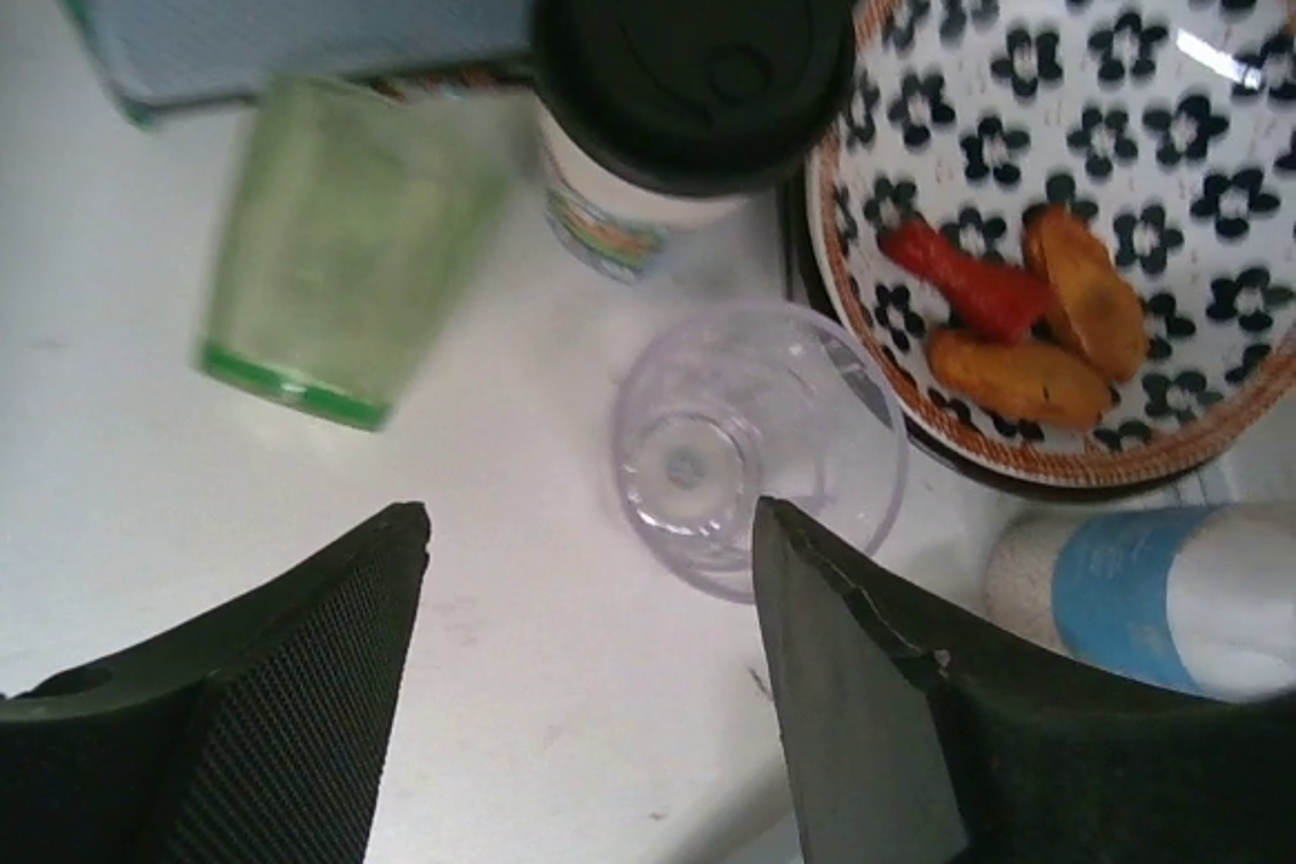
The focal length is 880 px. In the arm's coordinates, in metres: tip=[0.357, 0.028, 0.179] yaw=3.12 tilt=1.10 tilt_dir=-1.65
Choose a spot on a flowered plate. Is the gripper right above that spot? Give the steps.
Flowered plate: at (1076, 43)
Where the gripper would land: (525, 573)
Error right in the picture ≈ 0.191 m
Error up in the picture ≈ 0.184 m
Picture right, in the arm's axes = (cos(yaw), sin(yaw)) = (cos(3.12), sin(3.12)) = (-1.000, 0.022)
Picture up, in the arm's axes = (-sin(yaw), cos(yaw)) = (-0.022, -1.000)
Move = error right * picture right + error up * picture up = 0.191 * (-1.000, 0.022) + 0.184 * (-0.022, -1.000) = (-0.195, -0.180) m
Target = tip + move = (0.357, 0.028) + (-0.195, -0.180) = (0.162, -0.152) m
Length of the move = sqrt((-0.195)^2 + (-0.180)^2) = 0.265 m
Lined up (within 0.02 m)? 0.265 >= 0.02, so no
